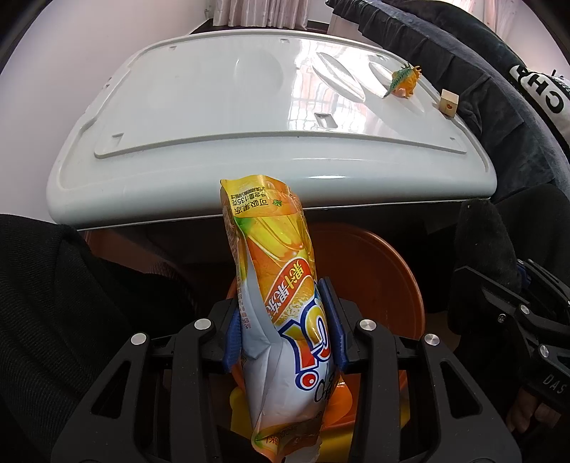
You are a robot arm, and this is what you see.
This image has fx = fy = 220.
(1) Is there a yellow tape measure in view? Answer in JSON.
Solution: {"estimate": false}
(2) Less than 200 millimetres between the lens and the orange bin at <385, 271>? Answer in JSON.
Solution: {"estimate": false}
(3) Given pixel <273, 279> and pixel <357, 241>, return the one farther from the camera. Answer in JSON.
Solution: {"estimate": "pixel <357, 241>"}
